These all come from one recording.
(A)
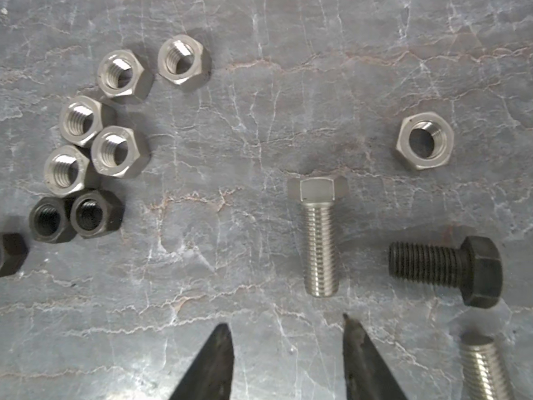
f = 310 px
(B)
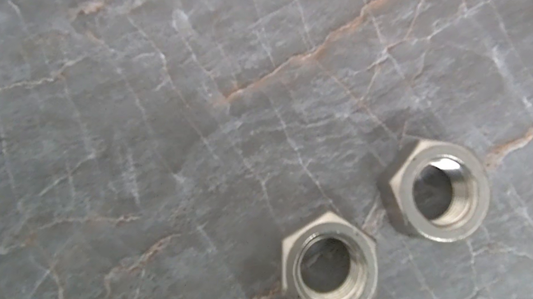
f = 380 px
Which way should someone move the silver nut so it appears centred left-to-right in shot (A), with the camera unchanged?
right

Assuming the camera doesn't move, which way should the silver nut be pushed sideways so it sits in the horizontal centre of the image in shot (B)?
left

